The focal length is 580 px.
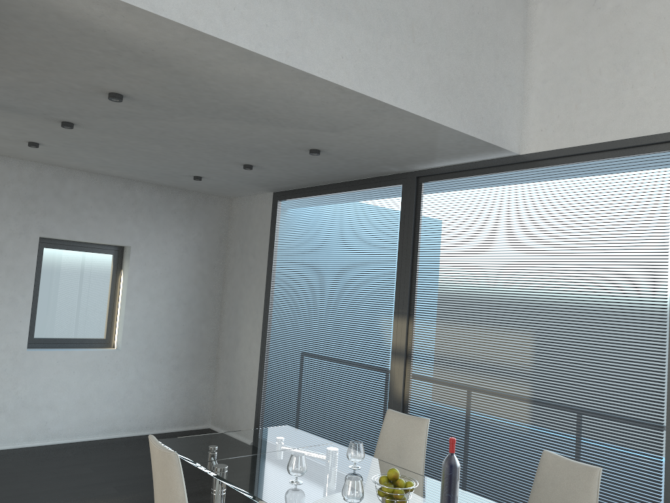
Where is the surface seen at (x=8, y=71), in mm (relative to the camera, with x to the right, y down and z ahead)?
(-1737, -960, 3090)

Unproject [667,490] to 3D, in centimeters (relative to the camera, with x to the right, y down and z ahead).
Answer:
(179, 128, 311)

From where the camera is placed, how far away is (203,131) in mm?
4007

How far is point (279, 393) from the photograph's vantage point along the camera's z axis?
19.2 feet

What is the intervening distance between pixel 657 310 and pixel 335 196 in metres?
2.99

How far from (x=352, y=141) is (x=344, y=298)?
1.74 meters

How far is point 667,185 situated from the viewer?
330 cm

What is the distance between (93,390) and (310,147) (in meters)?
3.58

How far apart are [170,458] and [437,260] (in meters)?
2.72

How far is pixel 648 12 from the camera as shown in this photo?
3.45m

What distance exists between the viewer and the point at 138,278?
20.4 feet

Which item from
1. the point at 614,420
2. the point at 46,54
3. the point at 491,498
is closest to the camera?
the point at 46,54

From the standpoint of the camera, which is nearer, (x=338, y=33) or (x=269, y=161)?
(x=338, y=33)

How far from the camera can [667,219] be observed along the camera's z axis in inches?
128

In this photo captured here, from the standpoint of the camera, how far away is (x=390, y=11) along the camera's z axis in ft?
10.4

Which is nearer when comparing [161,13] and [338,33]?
[161,13]

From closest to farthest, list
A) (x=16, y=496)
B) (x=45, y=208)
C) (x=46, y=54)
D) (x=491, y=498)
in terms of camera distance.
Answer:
1. (x=46, y=54)
2. (x=491, y=498)
3. (x=16, y=496)
4. (x=45, y=208)

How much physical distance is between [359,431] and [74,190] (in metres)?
3.64

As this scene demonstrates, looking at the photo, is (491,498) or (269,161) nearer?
(491,498)

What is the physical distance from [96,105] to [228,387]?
3.86 m

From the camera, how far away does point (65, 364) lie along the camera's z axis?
18.8 feet

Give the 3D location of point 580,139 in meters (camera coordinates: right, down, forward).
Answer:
(1.56, -0.71, 3.69)

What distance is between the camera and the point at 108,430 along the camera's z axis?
6.01 m
